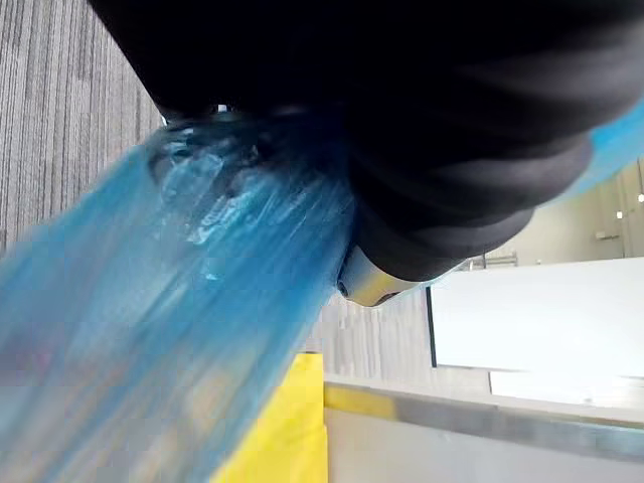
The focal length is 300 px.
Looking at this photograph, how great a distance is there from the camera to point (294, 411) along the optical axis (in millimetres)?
410

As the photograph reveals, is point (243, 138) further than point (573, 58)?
Yes

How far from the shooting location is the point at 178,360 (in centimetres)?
10.5

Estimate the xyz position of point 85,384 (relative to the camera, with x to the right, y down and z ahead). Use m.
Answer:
(-0.076, 0.042, 0.096)

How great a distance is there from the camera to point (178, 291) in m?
0.10

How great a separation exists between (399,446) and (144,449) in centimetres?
40.5

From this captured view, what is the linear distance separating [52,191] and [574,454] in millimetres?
874

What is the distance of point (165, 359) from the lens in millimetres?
103

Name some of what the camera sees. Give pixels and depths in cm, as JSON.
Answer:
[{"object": "blue bag", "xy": [170, 332], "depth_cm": 10.0}]

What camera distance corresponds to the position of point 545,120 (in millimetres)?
44

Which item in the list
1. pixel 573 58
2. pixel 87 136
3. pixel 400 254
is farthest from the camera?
pixel 87 136

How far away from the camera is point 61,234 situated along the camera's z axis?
8.4cm

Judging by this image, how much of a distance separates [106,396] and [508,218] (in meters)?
0.13

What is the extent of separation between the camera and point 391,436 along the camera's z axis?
0.43 meters

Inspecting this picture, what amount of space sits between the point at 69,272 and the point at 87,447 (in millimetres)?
63

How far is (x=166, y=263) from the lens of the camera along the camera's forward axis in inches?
3.60

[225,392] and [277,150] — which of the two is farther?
[225,392]

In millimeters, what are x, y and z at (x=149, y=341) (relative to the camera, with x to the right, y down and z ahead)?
(-58, 29, 99)
